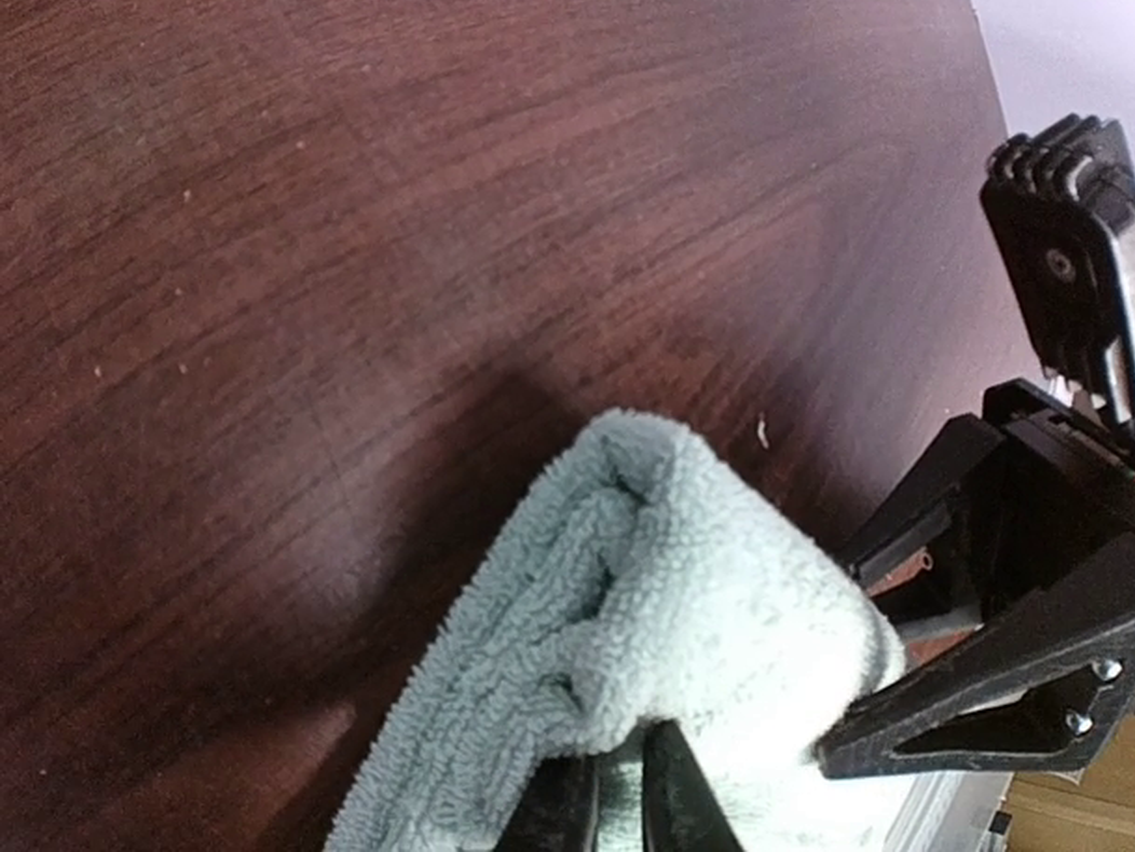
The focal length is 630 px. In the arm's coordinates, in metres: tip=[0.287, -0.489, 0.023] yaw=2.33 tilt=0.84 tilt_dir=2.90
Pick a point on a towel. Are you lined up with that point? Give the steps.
Towel: pixel (643, 591)
Going straight down, the gripper lands at: (561, 717)
Gap right in the picture ≈ -0.005 m (as if seen from straight overhead; perspective puts the point's pixel right of the landing spot)
Gap up in the picture ≈ 0.031 m
Picture right, in the arm's axes = (cos(yaw), sin(yaw)) = (cos(2.33), sin(2.33)) = (-0.688, 0.725)
Picture up, in the arm's axes = (-sin(yaw), cos(yaw)) = (-0.725, -0.688)
Move = gap right × picture right + gap up × picture up = -0.005 × (-0.688, 0.725) + 0.031 × (-0.725, -0.688) = (-0.019, -0.025) m
Target = tip + move = (0.287, -0.489) + (-0.019, -0.025) = (0.268, -0.514) m
Distance to move = √((-0.019)² + (-0.025)²) = 0.031 m
Lined up (within 0.02 m)? 0.031 ≥ 0.02, so no
